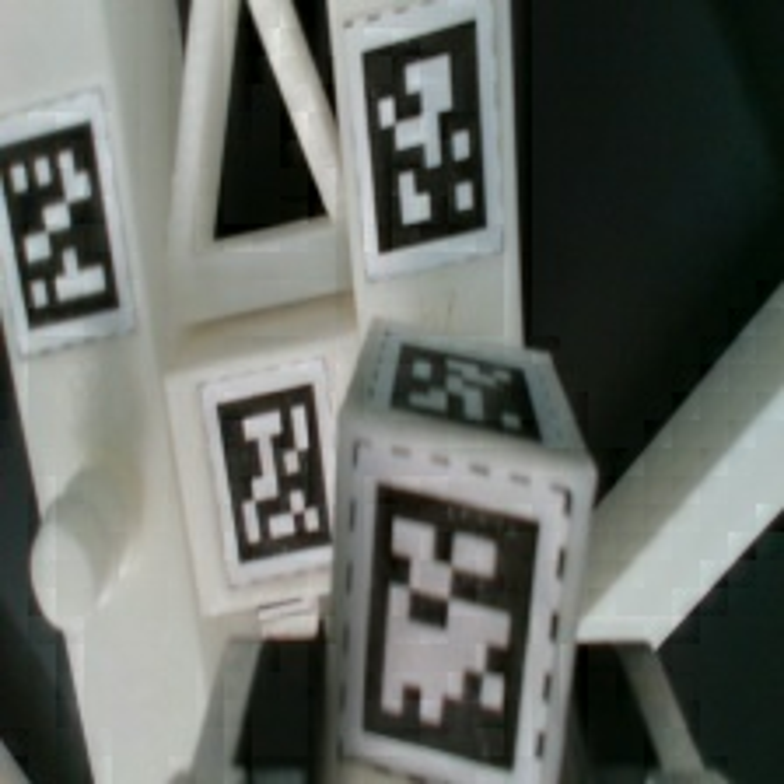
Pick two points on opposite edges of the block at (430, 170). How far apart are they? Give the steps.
True size ≈ 2.9 cm
Edge pixels: (351, 174), (512, 167)
Size in pixels = √((512 - 351)² + (174 - 167)²) = 161 px
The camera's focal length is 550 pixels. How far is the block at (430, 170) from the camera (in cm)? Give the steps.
Distance = focal length × true size / size in pixels = 550 × 2.9 / 161 = 9.9 cm
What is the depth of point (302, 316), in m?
0.12
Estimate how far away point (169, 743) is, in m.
0.13
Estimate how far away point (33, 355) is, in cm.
11.3
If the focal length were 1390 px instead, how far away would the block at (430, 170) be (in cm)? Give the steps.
Distance = focal length × true size / size in pixels = 1390 × 2.9 / 161 = 25.0 cm
